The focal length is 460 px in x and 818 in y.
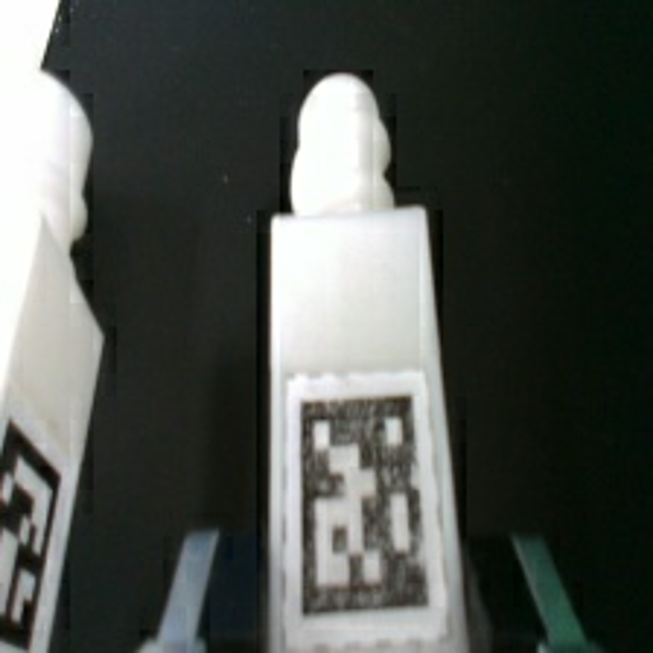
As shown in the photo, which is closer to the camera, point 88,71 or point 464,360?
point 464,360

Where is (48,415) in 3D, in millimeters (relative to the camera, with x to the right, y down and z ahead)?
(-56, 10, 91)

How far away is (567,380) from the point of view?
0.12 meters

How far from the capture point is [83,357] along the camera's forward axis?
0.10 meters

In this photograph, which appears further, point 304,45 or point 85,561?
point 304,45

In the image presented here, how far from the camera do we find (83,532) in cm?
10.1

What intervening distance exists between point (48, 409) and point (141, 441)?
0.068 feet

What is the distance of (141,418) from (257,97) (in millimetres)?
62

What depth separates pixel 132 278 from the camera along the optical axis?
0.389 ft

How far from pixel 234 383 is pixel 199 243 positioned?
25 mm

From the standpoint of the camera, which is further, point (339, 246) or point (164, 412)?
point (164, 412)

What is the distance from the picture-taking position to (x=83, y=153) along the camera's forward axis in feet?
0.36

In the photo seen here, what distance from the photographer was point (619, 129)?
139 mm

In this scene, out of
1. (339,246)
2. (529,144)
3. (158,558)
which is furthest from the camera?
(529,144)

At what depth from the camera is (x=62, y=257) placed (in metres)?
0.09

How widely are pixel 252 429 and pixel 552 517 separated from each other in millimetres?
70

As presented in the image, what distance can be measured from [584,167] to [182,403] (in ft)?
0.39

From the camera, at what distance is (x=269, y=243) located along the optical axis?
0.404ft

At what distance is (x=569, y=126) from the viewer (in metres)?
0.14

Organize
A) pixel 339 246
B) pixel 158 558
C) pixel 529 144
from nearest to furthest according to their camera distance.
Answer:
pixel 339 246 → pixel 158 558 → pixel 529 144

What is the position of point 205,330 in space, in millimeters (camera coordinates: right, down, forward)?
(-32, 1, 115)

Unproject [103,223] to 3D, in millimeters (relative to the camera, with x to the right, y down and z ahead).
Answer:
(-60, -15, 123)

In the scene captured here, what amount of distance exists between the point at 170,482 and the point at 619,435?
4.21 inches
